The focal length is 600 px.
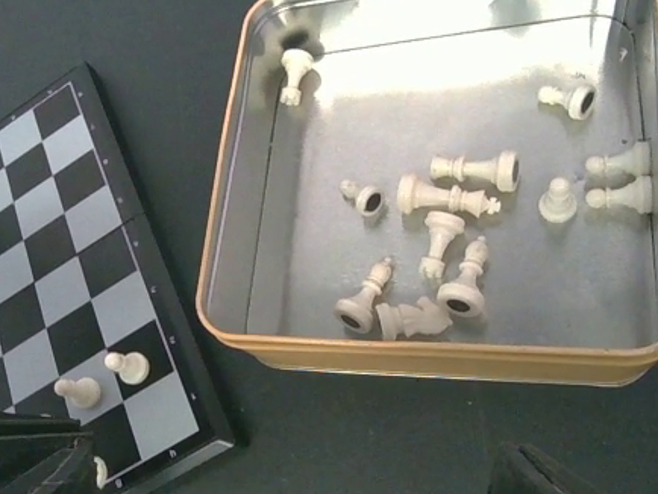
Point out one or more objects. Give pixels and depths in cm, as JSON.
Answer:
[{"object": "tan tin", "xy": [451, 352], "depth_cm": 21.6}]

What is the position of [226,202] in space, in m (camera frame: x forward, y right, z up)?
(0.275, -0.048, 0.021)

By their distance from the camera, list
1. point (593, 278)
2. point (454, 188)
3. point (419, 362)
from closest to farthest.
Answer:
point (419, 362), point (593, 278), point (454, 188)

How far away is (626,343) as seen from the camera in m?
0.244

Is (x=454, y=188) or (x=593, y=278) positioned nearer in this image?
(x=593, y=278)

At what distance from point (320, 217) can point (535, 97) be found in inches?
4.67

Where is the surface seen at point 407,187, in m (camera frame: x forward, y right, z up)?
(0.281, 0.036, 0.028)

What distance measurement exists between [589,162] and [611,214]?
24 millimetres

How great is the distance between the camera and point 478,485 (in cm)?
24.3

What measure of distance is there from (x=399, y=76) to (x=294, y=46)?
60mm

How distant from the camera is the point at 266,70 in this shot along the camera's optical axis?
1.058 ft

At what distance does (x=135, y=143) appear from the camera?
369 millimetres

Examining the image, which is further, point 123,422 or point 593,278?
point 123,422

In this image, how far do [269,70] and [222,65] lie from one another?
0.061 m

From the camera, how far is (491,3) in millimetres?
302

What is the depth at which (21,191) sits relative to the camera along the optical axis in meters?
0.362

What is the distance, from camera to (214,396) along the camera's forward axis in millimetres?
274

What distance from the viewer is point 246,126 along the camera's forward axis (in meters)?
0.298
